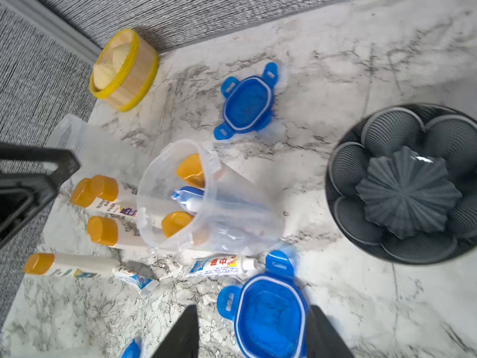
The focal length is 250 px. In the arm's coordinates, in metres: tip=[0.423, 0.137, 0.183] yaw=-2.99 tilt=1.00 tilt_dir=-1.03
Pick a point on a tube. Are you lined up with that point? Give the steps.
Tube: pixel (219, 266)
Where the gripper would land if lowered vertically: (347, 311)
Offset right in the picture ≈ -0.137 m
Offset up in the picture ≈ 0.043 m
Picture right, in the arm's axes = (cos(yaw), sin(yaw)) = (cos(-2.99), sin(-2.99)) = (-0.989, -0.151)
Picture up, in the arm's axes = (-sin(yaw), cos(yaw)) = (0.151, -0.989)
Move = offset right × picture right + offset up × picture up = -0.137 × (-0.989, -0.151) + 0.043 × (0.151, -0.989) = (0.142, -0.022) m
Target = tip + move = (0.423, 0.137) + (0.142, -0.022) = (0.565, 0.115) m
Length of the move = √(0.142² + (-0.022)²) = 0.144 m
Lined up (within 0.02 m)? 0.144 ≥ 0.02, so no
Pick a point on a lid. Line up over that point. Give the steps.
Lid: pixel (269, 325)
Where the gripper would land if lowered vertically: (347, 311)
Offset right in the picture ≈ -0.080 m
Offset up in the picture ≈ -0.014 m
Picture right, in the arm's axes = (cos(yaw), sin(yaw)) = (cos(-2.99), sin(-2.99)) = (-0.989, -0.151)
Picture up, in the arm's axes = (-sin(yaw), cos(yaw)) = (0.151, -0.989)
Move = offset right × picture right + offset up × picture up = -0.080 × (-0.989, -0.151) + (-0.014) × (0.151, -0.989) = (0.077, 0.026) m
Target = tip + move = (0.423, 0.137) + (0.077, 0.026) = (0.500, 0.163) m
Length of the move = √(0.077² + 0.026²) = 0.081 m
Already lined up (within 0.02 m)? 0.081 ≥ 0.02, so no
